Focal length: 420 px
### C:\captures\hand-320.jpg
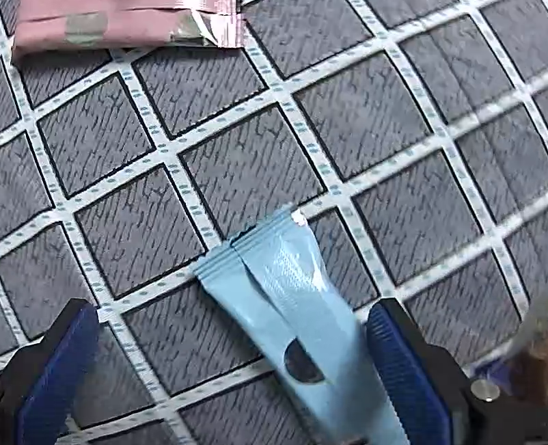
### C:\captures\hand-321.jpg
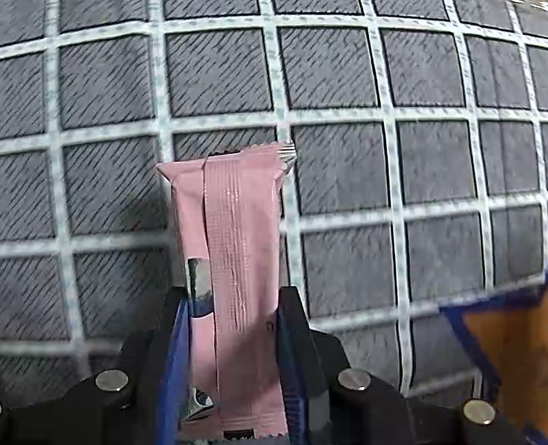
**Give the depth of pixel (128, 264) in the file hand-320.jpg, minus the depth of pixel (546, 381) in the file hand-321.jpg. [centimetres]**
-4.7 centimeters.

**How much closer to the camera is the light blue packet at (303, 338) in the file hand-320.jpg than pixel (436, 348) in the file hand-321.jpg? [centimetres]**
3.6 centimeters.

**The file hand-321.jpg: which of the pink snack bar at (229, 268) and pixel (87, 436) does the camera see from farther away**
The pink snack bar at (229, 268).

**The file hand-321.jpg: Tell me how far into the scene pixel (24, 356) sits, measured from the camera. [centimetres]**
12.9 centimeters.

